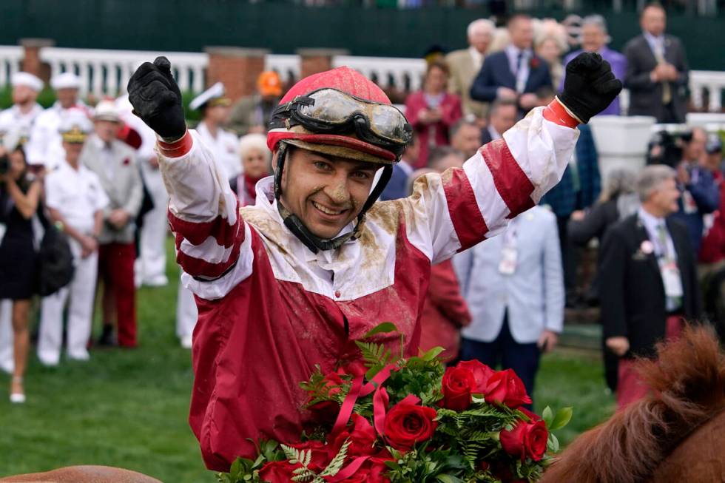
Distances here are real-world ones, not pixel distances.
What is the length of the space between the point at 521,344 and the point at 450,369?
4.56 m

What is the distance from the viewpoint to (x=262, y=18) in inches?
826

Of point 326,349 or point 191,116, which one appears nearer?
point 326,349

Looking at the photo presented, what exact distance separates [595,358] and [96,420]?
13.5 feet

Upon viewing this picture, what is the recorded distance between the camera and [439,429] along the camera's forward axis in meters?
3.06

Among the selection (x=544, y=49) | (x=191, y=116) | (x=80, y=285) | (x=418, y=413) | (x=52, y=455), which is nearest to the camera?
(x=418, y=413)

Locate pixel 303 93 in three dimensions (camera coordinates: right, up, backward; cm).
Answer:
(-15, 39, -337)

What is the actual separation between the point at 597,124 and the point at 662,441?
981cm

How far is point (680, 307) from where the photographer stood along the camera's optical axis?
26.6ft

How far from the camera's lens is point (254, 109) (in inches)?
509

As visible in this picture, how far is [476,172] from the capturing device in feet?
11.6

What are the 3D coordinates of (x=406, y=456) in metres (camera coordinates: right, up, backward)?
(0.10, -0.50, -2.98)

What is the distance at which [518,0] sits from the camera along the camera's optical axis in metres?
22.5

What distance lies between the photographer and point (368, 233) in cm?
350

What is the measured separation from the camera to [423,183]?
11.9ft

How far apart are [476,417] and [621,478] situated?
24.1 inches

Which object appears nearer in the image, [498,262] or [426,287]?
[426,287]

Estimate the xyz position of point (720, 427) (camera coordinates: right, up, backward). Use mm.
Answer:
(690, -358, -2479)

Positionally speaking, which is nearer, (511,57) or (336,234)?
(336,234)

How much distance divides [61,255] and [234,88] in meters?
9.41

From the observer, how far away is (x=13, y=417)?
8.56m

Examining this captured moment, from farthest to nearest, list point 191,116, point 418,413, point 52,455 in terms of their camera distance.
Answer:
1. point 191,116
2. point 52,455
3. point 418,413

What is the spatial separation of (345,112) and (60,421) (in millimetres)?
5843
